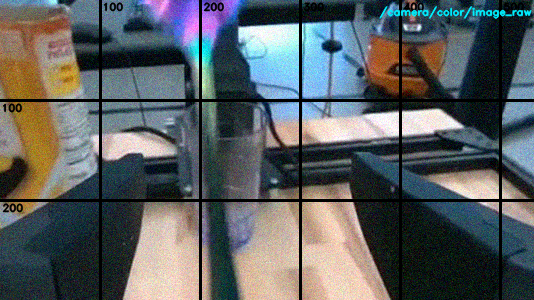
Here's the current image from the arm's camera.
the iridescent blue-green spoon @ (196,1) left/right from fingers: 15 mm left.
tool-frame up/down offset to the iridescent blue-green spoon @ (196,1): 40 mm up.
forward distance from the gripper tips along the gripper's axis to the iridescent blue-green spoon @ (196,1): 18 mm.
